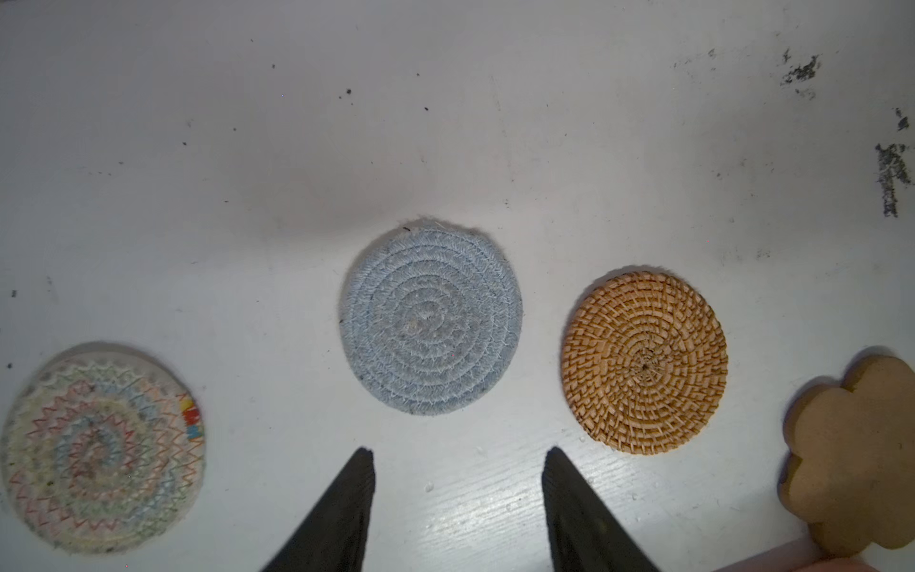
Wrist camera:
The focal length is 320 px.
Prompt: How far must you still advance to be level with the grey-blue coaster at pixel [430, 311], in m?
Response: approximately 0.102 meters

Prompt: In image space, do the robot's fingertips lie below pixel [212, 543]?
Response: no

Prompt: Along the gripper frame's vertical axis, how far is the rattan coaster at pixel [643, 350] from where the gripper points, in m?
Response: 0.040 meters down

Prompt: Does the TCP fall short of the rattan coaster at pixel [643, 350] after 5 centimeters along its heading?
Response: yes

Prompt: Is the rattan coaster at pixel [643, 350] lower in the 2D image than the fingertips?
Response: no

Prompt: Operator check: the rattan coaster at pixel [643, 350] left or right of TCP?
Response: right

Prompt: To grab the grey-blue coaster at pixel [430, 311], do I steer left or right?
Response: left

